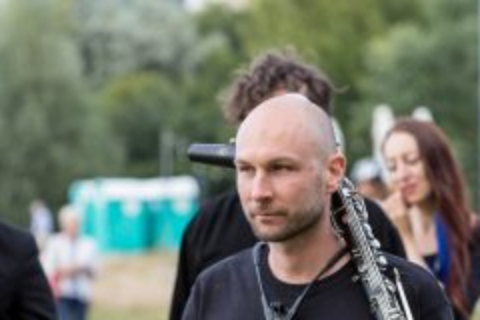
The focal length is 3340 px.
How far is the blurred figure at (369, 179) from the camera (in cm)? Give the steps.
Edge pixels: (357, 159), (383, 200)
True span ~ 24.3 cm
Span in the image = sqrt((383 - 357)**2 + (200 - 159)**2) = 49 px
Depth = focal length * true span / span in the image = 3340 * 24.3 / 49 = 1656.4 cm
